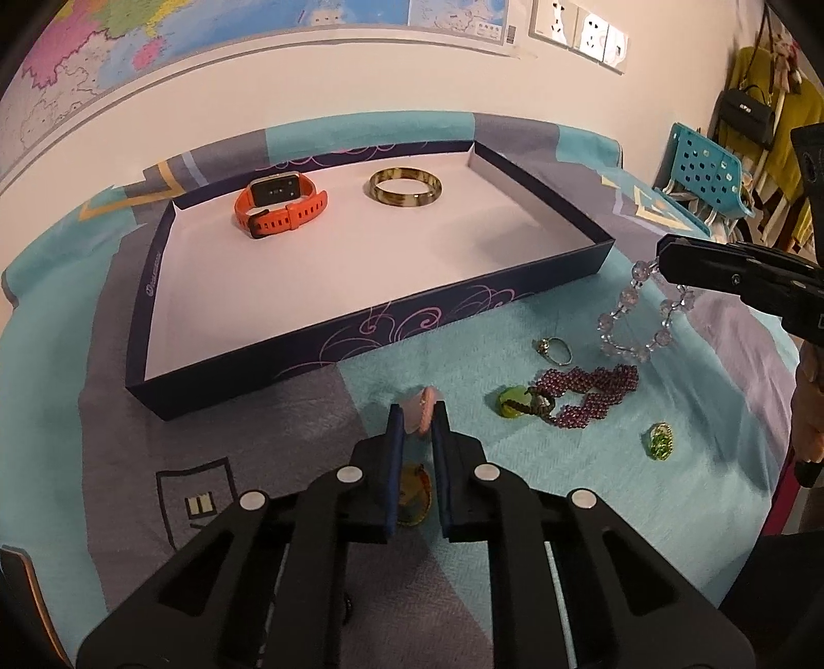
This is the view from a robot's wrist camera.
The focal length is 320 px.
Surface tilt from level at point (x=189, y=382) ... 89 degrees
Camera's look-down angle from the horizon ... 53 degrees
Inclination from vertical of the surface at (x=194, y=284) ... 89 degrees
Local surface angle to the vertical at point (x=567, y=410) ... 90 degrees
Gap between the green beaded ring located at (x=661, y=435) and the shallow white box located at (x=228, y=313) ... 105 mm
